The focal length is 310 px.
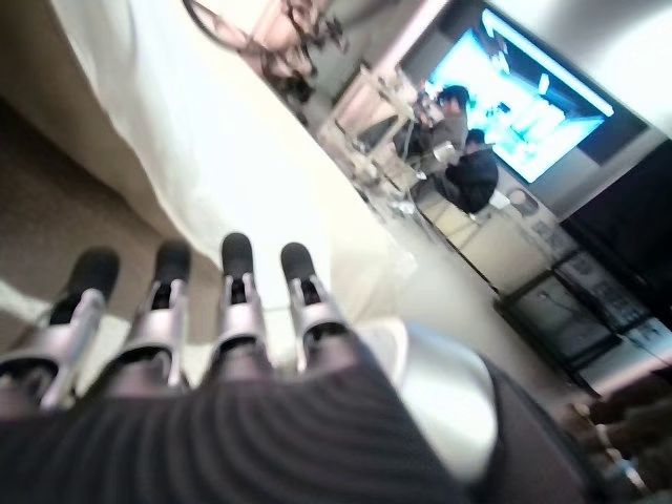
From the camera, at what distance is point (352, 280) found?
1.791 feet

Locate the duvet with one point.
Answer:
[211,135]

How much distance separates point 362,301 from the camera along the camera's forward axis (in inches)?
21.70
